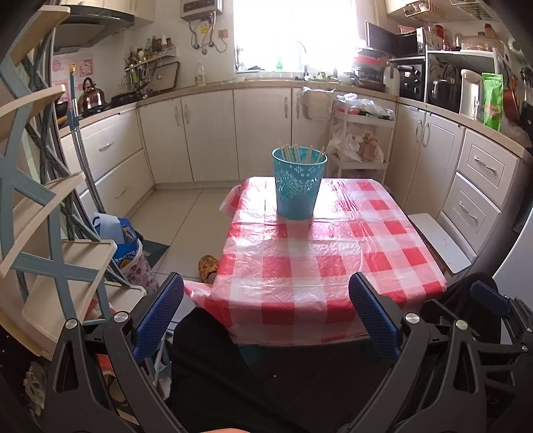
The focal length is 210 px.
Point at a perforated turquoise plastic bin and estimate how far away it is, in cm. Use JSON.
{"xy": [296, 181], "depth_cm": 45.2}
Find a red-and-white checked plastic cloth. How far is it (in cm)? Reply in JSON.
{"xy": [280, 287], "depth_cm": 35.0}
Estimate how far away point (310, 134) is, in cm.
125.4
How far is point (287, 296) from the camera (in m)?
0.33
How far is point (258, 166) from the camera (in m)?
1.43
